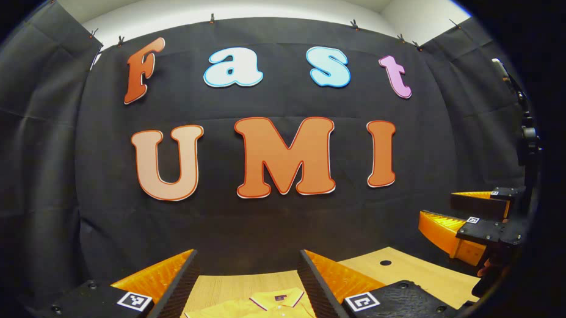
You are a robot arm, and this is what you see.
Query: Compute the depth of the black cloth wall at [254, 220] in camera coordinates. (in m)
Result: 0.672 metres.
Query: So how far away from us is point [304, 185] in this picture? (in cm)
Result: 71.2 centimetres.
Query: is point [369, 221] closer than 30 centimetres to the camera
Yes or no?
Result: No.
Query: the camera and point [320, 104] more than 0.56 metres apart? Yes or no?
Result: Yes.
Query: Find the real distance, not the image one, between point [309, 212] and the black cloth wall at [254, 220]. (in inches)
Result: 8.2 inches.
